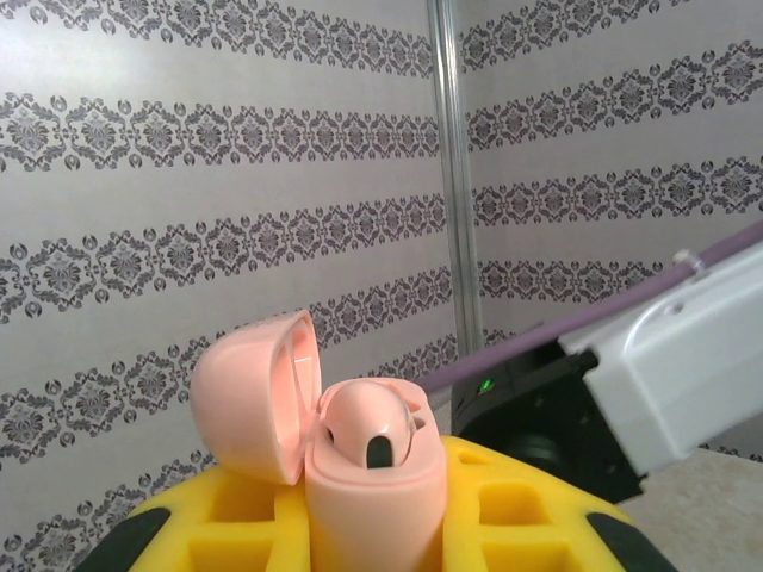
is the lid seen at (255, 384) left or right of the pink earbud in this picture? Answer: left
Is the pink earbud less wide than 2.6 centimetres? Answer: yes
